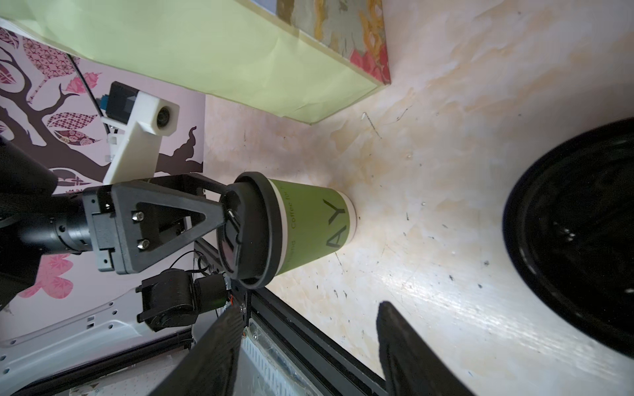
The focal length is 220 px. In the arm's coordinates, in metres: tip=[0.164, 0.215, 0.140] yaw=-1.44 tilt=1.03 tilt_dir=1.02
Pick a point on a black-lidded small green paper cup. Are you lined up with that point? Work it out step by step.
Black-lidded small green paper cup: pixel (291, 223)
Going straight down, the gripper lands at: (434, 266)
Gap right in the picture ≈ -0.060 m
Gap up in the picture ≈ 0.032 m
Picture right, in the arm's axes = (cos(yaw), sin(yaw)) = (cos(-1.44), sin(-1.44)) = (0.130, -0.991)
Picture up, in the arm's axes = (-sin(yaw), cos(yaw)) = (0.991, 0.130)
Move = gap right · picture right + gap up · picture up = -0.060 · (0.130, -0.991) + 0.032 · (0.991, 0.130) = (0.024, 0.064) m
Target = tip + move = (0.164, 0.215) + (0.024, 0.064) = (0.188, 0.279) m
Distance to move = √(0.024² + 0.064²) = 0.068 m
Lined up (within 0.02 m)? 0.068 ≥ 0.02, so no
